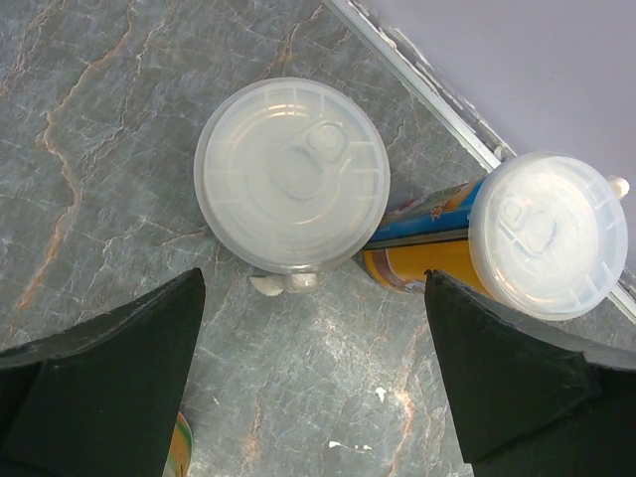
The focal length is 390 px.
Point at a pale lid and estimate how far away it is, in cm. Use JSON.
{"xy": [549, 233], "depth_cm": 14.9}
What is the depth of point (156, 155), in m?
0.254
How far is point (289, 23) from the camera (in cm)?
27.9
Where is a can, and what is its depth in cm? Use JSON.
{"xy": [180, 454], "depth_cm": 21.0}
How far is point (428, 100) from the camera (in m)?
0.299
